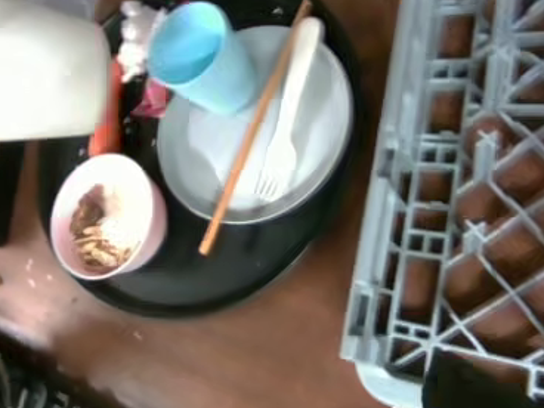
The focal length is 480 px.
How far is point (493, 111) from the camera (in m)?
0.344
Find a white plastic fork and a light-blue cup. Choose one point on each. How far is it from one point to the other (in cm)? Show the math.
White plastic fork: pixel (277, 172), depth ≈ 42.4 cm
Light-blue cup: pixel (198, 56), depth ≈ 41.6 cm
Gap in the image plane ≈ 12.1 cm
Depth gap = 42.4 - 41.6 = 0.8 cm
Distance = sqrt(gap in the image plane^2 + depth gap^2) = sqrt(12.1^2 + 0.8^2) = 12.1 cm
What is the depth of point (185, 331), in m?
0.438
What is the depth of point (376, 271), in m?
0.304
